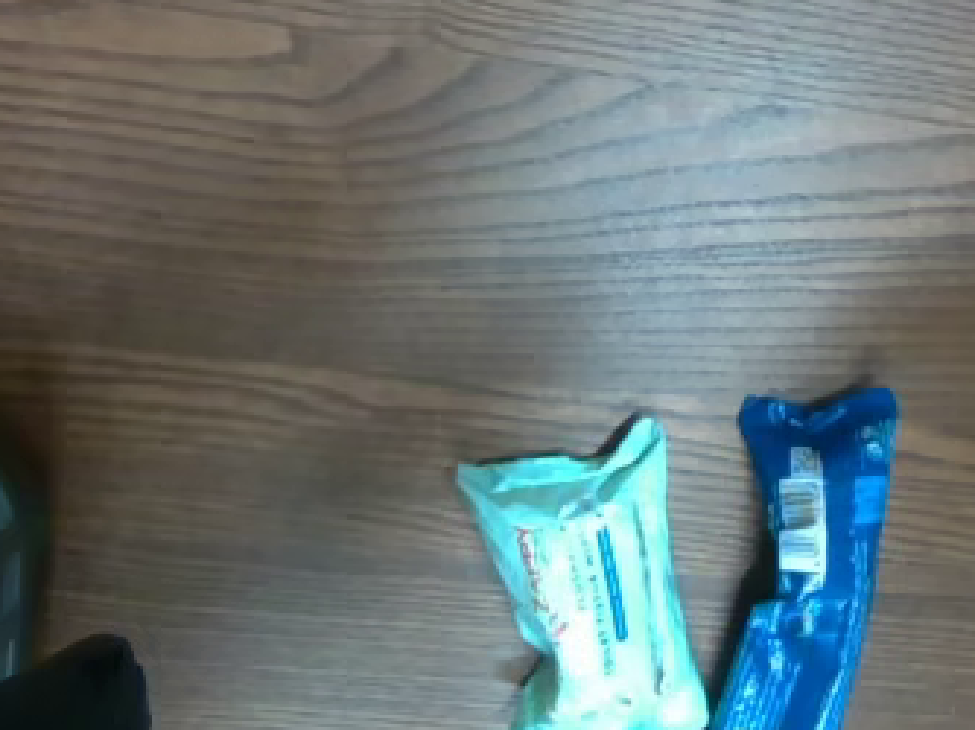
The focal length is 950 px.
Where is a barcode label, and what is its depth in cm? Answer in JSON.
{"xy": [798, 489], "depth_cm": 36.1}
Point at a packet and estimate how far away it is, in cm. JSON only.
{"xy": [573, 512], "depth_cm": 34.9}
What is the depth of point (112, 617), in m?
0.36
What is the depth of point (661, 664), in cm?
36.4
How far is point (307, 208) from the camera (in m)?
0.35
